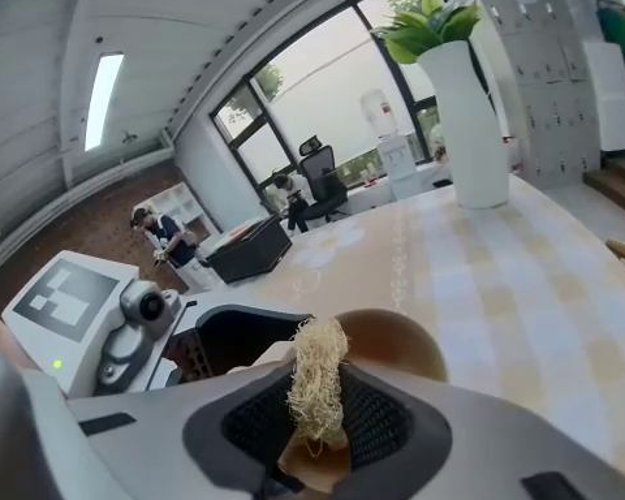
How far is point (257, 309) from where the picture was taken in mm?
142

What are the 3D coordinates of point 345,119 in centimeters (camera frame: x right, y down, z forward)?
(40.8, -169.6, 228.3)

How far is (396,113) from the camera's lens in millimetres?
2015

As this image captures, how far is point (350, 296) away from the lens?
233 millimetres

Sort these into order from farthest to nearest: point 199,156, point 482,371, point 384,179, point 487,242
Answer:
point 199,156, point 384,179, point 487,242, point 482,371

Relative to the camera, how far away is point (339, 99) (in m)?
2.165

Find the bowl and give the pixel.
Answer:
(400, 332)

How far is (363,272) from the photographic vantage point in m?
0.259

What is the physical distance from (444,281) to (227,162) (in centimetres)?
351.1

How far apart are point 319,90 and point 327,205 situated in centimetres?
153.1

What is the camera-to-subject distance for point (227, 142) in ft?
9.834

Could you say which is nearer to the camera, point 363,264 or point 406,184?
point 363,264

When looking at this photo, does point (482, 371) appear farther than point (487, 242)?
No

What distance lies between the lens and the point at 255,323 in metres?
0.147

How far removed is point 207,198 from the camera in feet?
11.472

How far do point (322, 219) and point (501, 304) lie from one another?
253.1 cm

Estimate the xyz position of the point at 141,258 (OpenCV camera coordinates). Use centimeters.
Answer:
(-264.3, 8.4, 251.2)

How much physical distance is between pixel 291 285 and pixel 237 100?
3.426 metres
